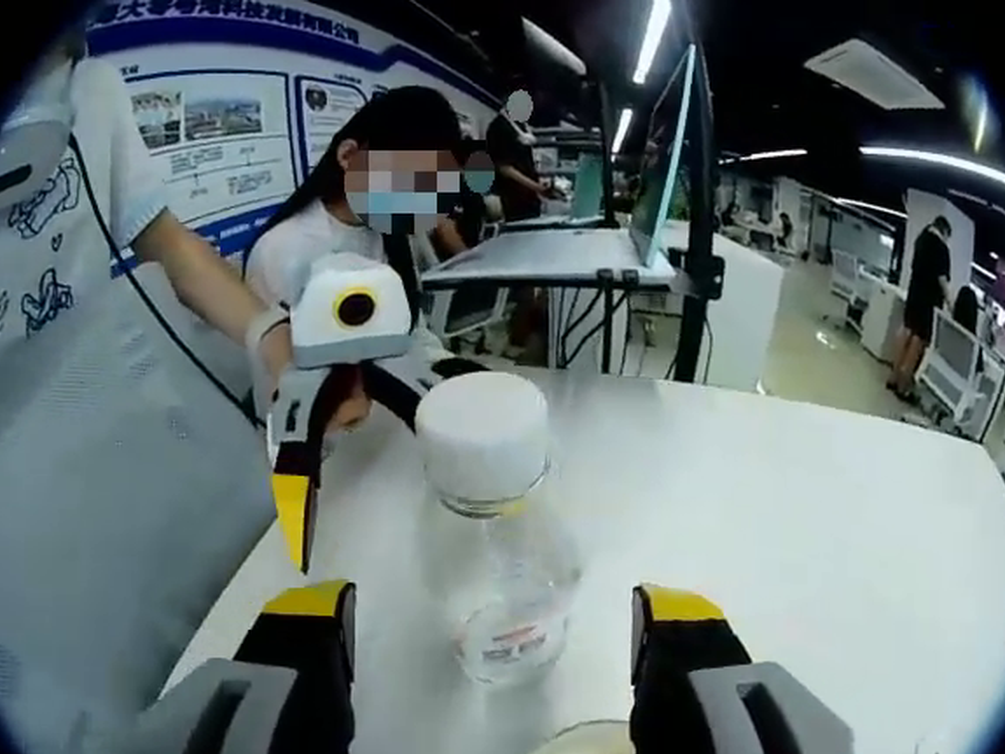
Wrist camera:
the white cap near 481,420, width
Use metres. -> 0.030 m
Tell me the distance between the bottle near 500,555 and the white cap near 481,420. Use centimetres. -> 4.1 cm
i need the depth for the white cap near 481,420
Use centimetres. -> 8.2 cm
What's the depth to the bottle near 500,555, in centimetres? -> 9.8 cm
